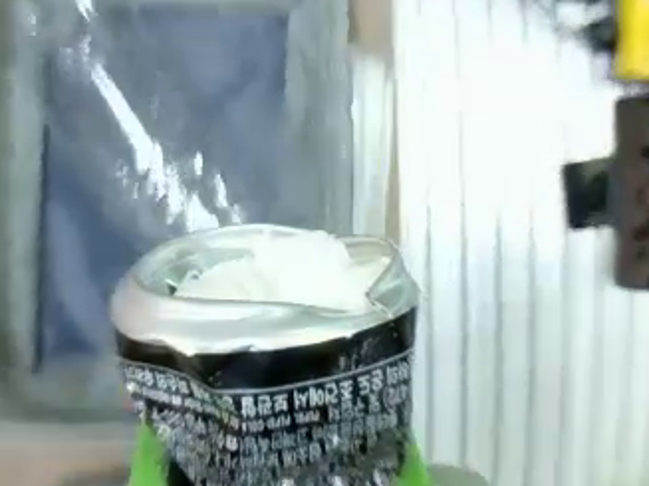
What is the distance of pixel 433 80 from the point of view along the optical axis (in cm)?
59.5

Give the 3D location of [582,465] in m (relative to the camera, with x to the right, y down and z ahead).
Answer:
(0.238, 0.200, 0.607)

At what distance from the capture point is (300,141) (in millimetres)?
442

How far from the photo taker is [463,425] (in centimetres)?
60.5

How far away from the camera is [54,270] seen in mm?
449

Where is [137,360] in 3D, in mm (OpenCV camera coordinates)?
(-30, 19, 113)

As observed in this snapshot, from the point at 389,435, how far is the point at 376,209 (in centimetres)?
31.0

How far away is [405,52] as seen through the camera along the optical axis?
1.946 feet

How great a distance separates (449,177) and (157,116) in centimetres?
26.2

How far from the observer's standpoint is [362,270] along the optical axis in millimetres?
120

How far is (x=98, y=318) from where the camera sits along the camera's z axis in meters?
0.450

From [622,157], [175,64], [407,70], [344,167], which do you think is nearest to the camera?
[344,167]

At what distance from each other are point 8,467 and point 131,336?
0.424 metres

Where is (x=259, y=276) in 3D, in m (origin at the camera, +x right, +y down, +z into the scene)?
(-0.011, 0.006, 0.117)

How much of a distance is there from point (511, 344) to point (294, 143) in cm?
28.3

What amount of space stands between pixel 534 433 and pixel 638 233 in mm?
204

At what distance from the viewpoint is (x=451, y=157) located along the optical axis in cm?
59.8

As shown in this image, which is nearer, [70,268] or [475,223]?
[70,268]

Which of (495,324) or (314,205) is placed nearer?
(314,205)

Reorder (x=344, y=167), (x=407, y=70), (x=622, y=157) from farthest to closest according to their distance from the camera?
1. (x=407, y=70)
2. (x=622, y=157)
3. (x=344, y=167)

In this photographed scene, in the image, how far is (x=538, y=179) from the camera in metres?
0.601

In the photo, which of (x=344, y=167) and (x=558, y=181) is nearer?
(x=344, y=167)
